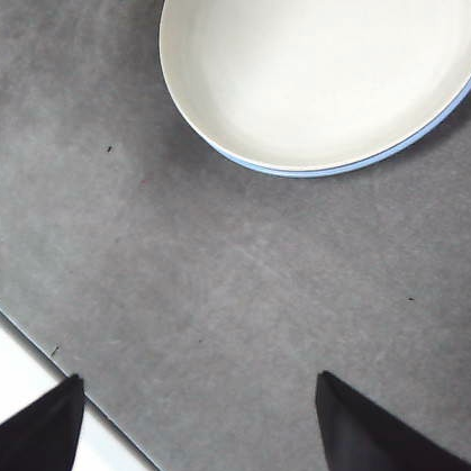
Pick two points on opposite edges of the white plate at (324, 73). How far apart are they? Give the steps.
Physical span: about 18.1 cm
Edge pixels: (168, 89), (470, 89)
Apparent span = 470 - 168 = 302 px
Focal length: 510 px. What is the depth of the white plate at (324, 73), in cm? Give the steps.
Depth = focal length * physical span / apparent span = 510 * 18.1 / 302 = 30.6 cm
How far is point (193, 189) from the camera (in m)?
0.357
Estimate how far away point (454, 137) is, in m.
0.297
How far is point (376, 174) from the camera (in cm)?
31.0
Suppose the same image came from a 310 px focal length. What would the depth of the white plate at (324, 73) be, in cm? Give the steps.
Depth = focal length * physical span / apparent span = 310 * 18.1 / 302 = 18.6 cm
